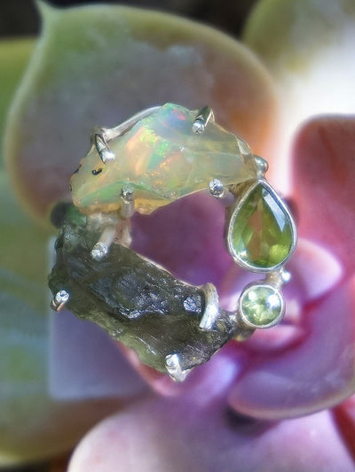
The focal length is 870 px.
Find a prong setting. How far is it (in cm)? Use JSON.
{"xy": [209, 307], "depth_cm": 7.0}
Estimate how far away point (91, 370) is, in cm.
8.6
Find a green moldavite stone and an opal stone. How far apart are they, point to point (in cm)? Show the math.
Green moldavite stone: pixel (134, 299), depth ~ 7.0 cm
Opal stone: pixel (161, 162), depth ~ 7.0 cm
Gap in the image plane ~ 1.1 cm
Depth gap = 7.0 - 7.0 = 0.0 cm
Total distance = sqrt(gap in the image plane**2 + depth gap**2) = sqrt(1.1**2 + 0.0**2) = 1.1 cm
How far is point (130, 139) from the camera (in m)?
0.070
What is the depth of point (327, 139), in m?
0.078
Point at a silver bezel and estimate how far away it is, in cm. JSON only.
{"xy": [235, 216], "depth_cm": 7.3}
